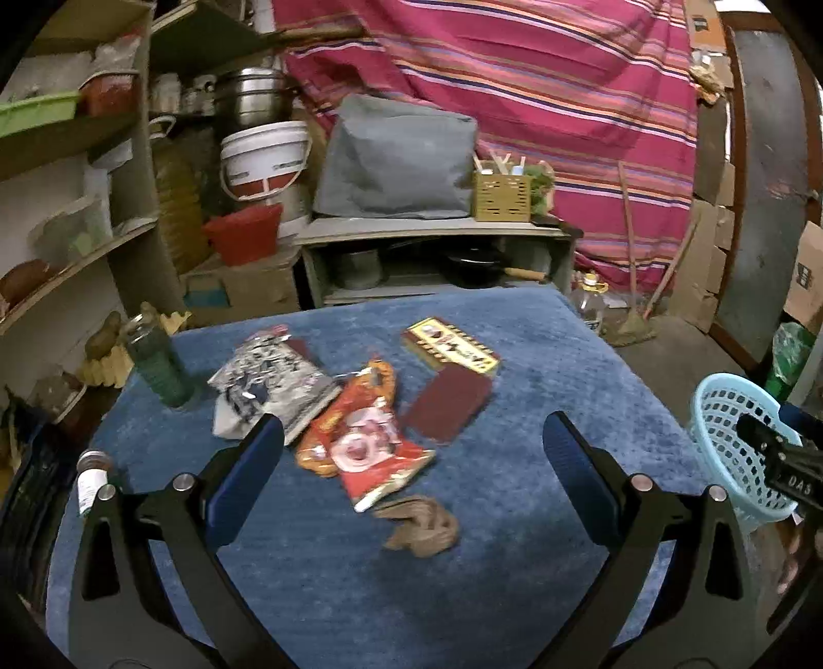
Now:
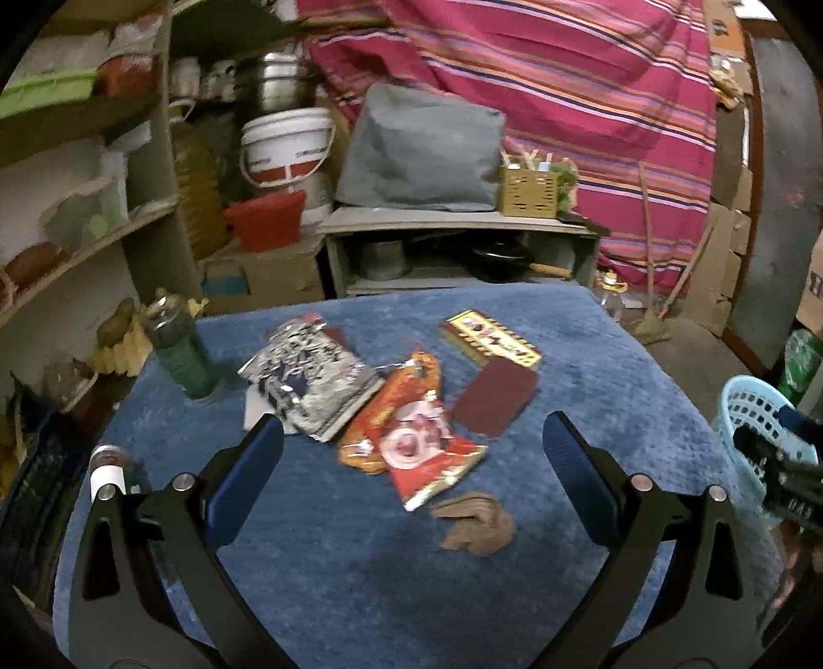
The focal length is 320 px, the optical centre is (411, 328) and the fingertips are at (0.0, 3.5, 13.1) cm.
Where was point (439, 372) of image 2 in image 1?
[394, 380]
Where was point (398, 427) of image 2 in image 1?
[348, 432]
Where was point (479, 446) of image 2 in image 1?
[426, 450]
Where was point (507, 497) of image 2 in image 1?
[454, 501]
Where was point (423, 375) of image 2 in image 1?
[379, 383]
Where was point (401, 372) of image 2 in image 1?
[357, 380]
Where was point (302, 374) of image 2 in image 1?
[264, 383]
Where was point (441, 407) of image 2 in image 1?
[390, 413]
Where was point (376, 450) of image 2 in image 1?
[328, 454]
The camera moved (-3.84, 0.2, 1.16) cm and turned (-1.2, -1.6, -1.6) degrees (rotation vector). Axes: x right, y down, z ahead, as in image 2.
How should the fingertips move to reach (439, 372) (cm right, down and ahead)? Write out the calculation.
Same point in image 1: (394, 380)
Lens distortion: small
Corrected for the turn = (394, 380) rotated by (1.2, 1.6, 1.6) degrees = (402, 373)
Disparity in x = 402 - 439 = -37 px
Pixels from centre = 402 - 411 = -9 px
Depth = (focal length * move right - pixels from centre * move ahead) / disparity = (320 * (-3.84) - (-9) * 1.16) / (-37) = (-1228.8 - (-10.44)) / (-37) = -1218.36 / (-37) = 32.9 cm
Right of the camera = (x - centre x) * depth / focal length = (439 - 411) * 32.9 / 320 = 2.9 cm
Down from the camera = (y - centre y) * depth / focal length = (372 - 328) * 32.9 / 320 = 4.5 cm
Offset = (right, down, depth) - fingertips = (2.9, 4.5, 32.9) - (0.0, 3.5, 13.1) = (2.9, 1.0, 19.8) cm
Is that point where the fingertips would close? no
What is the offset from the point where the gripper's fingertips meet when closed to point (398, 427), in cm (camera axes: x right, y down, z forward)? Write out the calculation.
Same point in image 1: (348, 432)
Lens distortion: too large to triangulate
Depth by eye ≈ 25.8 cm
Right of the camera ≈ -1.1 cm
Down from the camera ≈ 8.3 cm
Offset = (right, down, depth) - fingertips = (-1.1, 8.3, 25.8) - (0.0, 3.5, 13.1) = (-1.1, 4.8, 12.7) cm
Is that point where the fingertips would close? no
